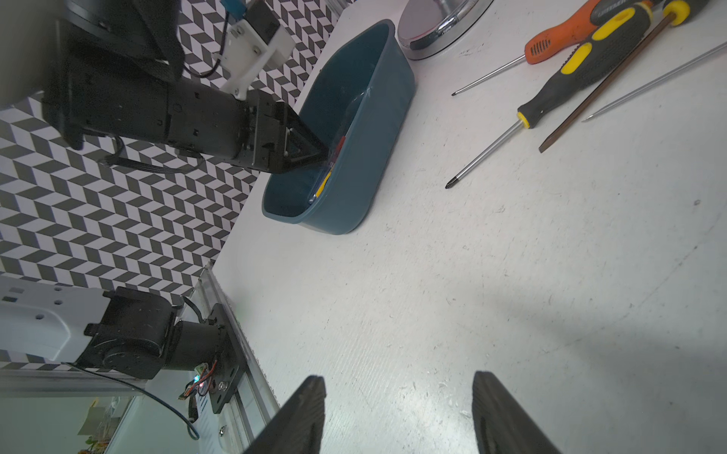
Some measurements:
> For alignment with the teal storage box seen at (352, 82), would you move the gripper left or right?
Left.
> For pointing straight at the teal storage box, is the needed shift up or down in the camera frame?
Up.
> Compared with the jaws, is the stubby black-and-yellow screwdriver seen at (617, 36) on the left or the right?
Right.
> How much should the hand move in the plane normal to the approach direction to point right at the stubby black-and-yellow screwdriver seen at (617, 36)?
0.140 m right, then 0.121 m up.
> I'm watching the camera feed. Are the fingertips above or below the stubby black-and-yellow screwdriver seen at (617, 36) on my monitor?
Below.
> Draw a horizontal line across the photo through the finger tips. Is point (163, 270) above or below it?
Above.
